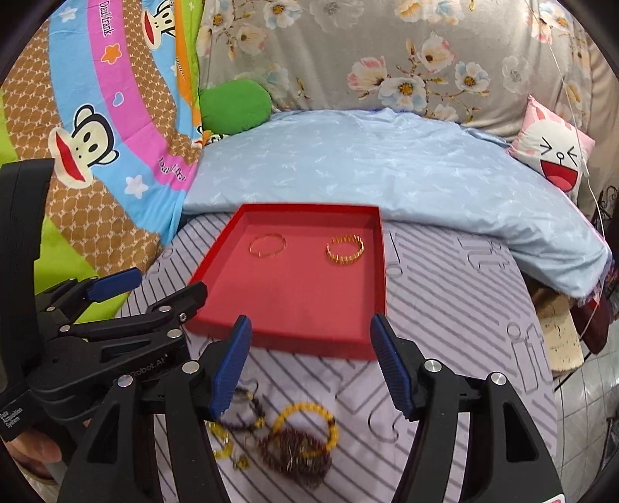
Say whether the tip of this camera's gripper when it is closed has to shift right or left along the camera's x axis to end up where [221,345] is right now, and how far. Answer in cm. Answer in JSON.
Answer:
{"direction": "left", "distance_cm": 3.8}

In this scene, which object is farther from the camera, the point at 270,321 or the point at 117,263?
the point at 117,263

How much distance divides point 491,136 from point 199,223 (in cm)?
119.0

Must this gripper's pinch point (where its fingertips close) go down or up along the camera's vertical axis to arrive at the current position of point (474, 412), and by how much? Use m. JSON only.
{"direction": "down", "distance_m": 0.017}

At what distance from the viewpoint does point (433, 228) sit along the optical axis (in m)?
0.393

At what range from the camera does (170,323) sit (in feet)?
0.338

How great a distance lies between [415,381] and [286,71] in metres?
1.183

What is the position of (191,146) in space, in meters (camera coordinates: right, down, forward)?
(-0.386, -0.370, 0.646)

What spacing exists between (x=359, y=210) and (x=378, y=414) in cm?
30.0

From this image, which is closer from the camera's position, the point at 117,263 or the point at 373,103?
the point at 117,263

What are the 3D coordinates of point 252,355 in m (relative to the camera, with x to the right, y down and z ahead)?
(-0.067, 0.110, 0.257)

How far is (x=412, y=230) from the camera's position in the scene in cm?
39.2

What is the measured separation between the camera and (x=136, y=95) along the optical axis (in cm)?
40.3

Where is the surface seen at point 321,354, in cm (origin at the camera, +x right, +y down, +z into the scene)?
(1.2, 9.9, 24.1)

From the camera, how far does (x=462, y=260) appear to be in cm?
33.3

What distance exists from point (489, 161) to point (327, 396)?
837mm

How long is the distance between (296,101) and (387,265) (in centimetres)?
99.4

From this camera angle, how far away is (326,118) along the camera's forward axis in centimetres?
89.6

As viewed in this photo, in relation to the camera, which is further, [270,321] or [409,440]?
[270,321]

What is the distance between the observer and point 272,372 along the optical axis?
0.240 meters

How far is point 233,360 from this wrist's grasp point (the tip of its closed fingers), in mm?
53

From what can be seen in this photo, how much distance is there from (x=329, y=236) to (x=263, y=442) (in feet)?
1.040

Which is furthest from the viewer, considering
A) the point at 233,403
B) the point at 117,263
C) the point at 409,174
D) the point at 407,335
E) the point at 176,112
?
the point at 176,112

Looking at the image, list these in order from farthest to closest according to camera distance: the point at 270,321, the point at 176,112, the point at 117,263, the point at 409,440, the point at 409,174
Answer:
the point at 176,112 → the point at 409,174 → the point at 117,263 → the point at 270,321 → the point at 409,440

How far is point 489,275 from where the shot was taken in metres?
0.304

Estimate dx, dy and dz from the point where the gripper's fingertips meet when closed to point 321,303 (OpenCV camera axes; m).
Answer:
(0.012, 0.019, 0.174)

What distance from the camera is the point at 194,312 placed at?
0.449ft
